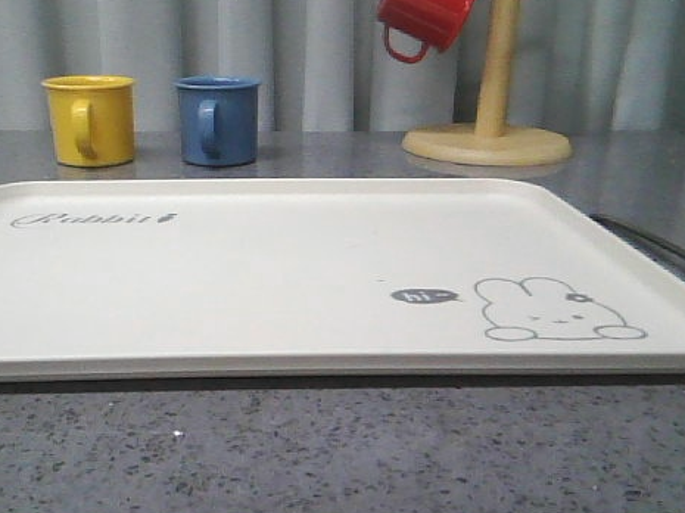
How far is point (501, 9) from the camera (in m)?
0.63
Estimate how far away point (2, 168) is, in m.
0.79
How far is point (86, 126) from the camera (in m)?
0.58
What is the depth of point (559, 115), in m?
0.82
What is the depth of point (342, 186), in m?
0.51
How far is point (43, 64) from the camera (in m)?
0.77
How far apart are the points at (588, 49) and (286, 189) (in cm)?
50.7
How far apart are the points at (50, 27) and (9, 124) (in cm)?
11.4
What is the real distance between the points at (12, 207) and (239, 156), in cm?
20.2
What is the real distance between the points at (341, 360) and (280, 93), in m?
0.62
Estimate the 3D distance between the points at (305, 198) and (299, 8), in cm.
37.1
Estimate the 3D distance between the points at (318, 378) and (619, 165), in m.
0.66
